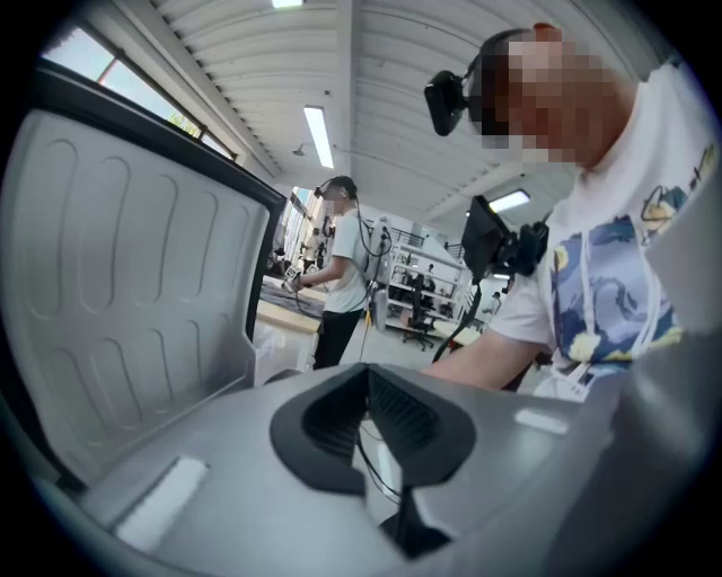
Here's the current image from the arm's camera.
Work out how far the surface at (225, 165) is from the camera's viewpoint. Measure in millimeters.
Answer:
148 mm
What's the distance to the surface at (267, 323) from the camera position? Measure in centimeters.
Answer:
80.9 cm
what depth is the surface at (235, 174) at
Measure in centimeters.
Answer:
16.7 cm
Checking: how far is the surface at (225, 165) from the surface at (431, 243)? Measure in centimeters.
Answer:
405.6 cm
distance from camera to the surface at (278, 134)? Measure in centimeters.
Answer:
200.1 cm
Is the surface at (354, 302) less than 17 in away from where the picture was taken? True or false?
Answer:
false
